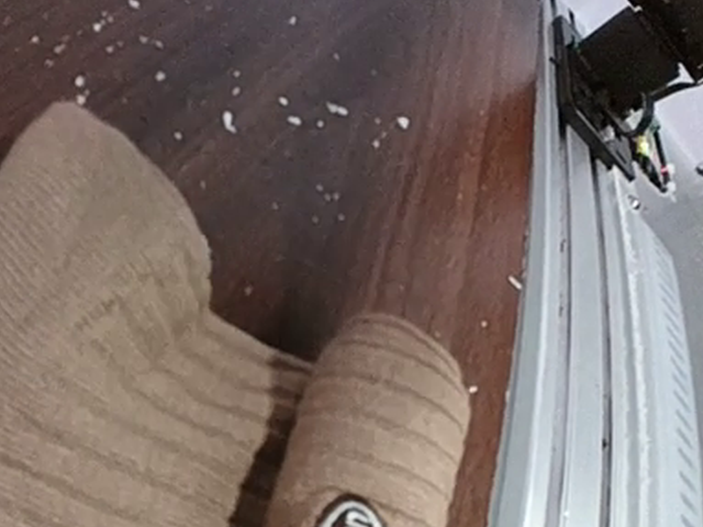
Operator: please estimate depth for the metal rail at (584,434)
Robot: 19.7 cm
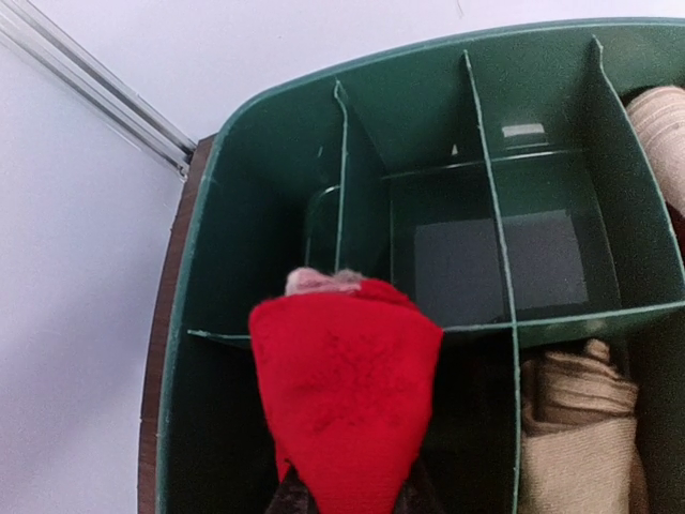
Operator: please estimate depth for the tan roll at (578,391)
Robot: 10.7 cm
